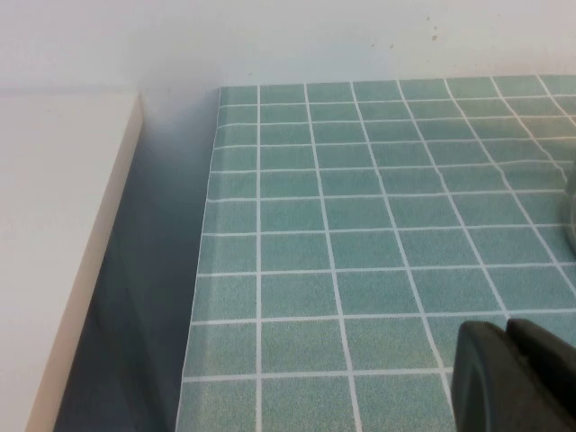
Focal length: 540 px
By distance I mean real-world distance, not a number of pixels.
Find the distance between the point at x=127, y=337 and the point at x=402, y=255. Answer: 469 mm
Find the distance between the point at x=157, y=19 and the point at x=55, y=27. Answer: 99 mm
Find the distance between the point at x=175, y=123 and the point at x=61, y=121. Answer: 119 mm
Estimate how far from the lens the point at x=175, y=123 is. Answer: 602 mm
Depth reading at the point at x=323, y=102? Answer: 549 mm
